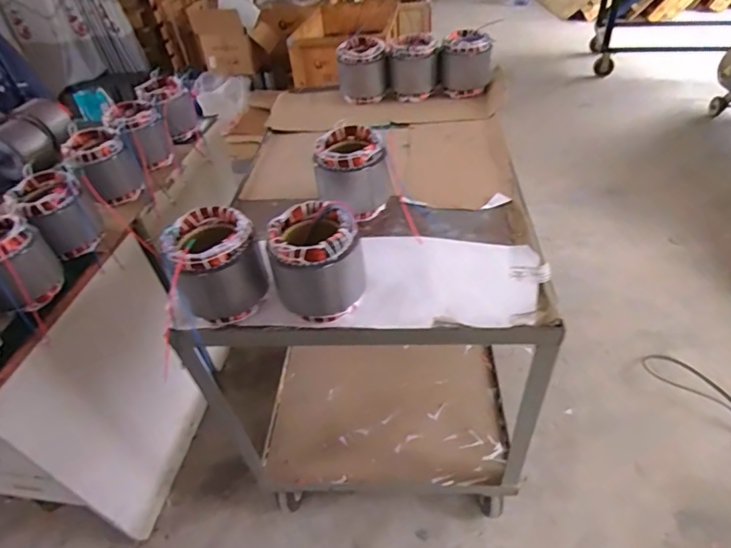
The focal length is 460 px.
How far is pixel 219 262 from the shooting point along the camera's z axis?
29.23 inches

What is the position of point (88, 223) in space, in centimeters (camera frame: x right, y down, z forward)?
(-66.3, -12.0, 111.1)

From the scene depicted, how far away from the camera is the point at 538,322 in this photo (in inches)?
30.01

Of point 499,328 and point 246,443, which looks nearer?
point 499,328

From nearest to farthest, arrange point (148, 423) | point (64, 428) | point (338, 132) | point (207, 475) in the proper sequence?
point (338, 132)
point (64, 428)
point (148, 423)
point (207, 475)

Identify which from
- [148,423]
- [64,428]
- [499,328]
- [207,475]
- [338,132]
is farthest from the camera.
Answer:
[207,475]

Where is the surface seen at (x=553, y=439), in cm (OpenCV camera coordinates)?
(61.4, 53.8, 151.0)

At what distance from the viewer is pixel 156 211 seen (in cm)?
137.4

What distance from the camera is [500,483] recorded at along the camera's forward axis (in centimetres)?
118.9

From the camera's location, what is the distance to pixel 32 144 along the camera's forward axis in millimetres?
1407

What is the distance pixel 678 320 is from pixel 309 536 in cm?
163.2

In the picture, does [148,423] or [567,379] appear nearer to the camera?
[148,423]

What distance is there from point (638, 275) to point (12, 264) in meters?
2.281

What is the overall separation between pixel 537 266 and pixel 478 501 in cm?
85.7

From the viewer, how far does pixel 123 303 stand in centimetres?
121.7

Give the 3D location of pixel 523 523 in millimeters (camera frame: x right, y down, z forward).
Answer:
(455, 716, 1331)

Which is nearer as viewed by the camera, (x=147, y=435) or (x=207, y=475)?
(x=147, y=435)

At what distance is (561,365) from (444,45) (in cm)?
119.2

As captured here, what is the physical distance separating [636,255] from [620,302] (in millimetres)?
459

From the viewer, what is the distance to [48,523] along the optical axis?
1.443 m

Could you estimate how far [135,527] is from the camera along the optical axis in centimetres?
139.4

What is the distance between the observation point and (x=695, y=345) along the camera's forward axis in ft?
5.821

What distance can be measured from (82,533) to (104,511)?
0.259 meters
